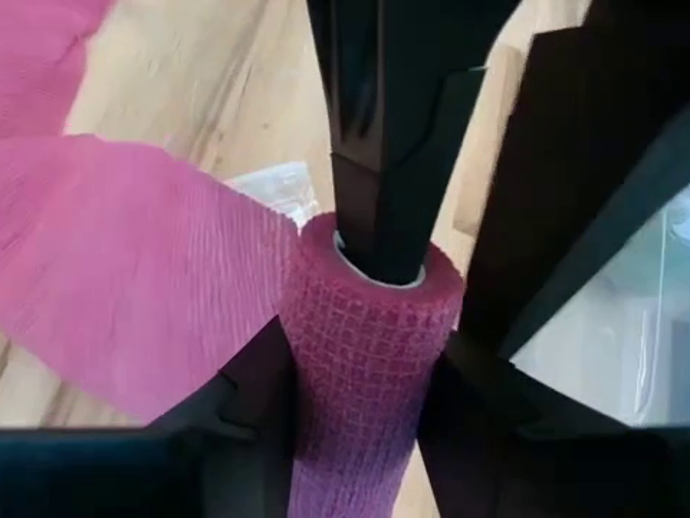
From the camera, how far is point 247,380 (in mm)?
69

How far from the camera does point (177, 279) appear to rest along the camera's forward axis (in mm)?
271

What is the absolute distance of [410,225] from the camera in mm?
75

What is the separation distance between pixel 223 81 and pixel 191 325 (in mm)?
168

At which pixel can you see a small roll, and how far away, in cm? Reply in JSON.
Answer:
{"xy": [367, 377], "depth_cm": 7.7}

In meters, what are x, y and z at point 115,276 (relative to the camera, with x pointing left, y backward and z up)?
(0.133, -0.257, -0.010)

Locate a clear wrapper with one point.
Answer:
(272, 183)

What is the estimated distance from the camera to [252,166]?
12.06 inches

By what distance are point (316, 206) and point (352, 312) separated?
0.821 ft

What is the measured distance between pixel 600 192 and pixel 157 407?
0.801 feet

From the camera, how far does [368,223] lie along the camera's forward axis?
75 millimetres

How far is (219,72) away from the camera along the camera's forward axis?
31.1 centimetres

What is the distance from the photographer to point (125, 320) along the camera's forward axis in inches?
10.01

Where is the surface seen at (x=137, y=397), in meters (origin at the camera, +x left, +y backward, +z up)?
(0.116, -0.248, -0.077)

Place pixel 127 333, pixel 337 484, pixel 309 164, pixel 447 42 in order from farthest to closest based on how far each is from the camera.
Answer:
pixel 309 164 > pixel 127 333 > pixel 337 484 > pixel 447 42

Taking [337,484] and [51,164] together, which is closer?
[337,484]

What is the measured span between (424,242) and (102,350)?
9.09 inches

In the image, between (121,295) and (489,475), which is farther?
(121,295)

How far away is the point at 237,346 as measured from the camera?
276 millimetres
